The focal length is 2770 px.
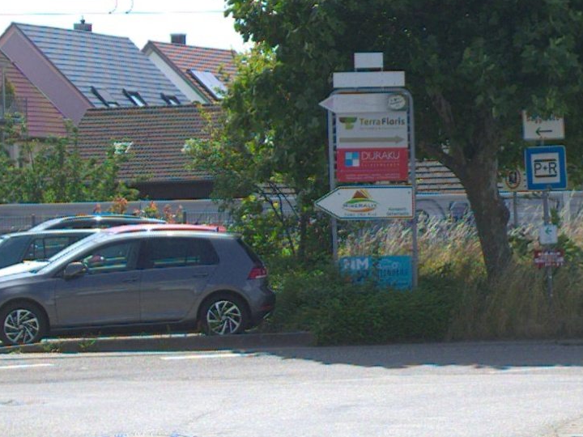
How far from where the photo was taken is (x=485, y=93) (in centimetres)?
3973

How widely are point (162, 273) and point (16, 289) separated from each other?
1894 millimetres

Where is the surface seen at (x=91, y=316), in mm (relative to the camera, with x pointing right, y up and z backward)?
(-2599, -1266, -36065)

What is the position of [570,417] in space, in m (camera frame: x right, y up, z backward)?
(2.37, -1.68, -23.52)

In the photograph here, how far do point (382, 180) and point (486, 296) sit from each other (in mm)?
5695

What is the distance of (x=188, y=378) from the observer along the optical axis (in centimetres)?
3043

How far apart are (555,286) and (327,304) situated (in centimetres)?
318

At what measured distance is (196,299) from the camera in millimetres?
36262

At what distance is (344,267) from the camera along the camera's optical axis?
42.5 meters

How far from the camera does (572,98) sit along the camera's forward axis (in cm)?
3658

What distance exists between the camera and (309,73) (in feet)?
130

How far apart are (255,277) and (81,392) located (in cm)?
874

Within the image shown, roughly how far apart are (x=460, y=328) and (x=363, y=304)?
1.37m

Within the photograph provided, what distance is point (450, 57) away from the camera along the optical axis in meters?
37.6

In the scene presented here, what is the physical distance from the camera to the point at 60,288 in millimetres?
36058

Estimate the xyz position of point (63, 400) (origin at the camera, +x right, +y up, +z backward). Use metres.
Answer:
(-2.16, -1.72, -26.31)

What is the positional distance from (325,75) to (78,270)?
5.55 m

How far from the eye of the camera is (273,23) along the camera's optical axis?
39.0m
